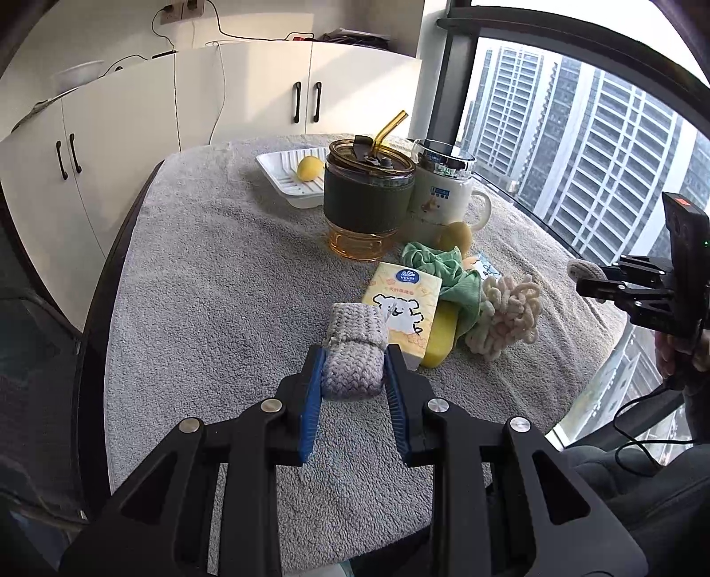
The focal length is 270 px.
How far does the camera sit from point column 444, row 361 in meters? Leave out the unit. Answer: 0.214
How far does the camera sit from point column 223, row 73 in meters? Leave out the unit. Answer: 0.507
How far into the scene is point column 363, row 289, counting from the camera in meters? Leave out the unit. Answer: 0.264
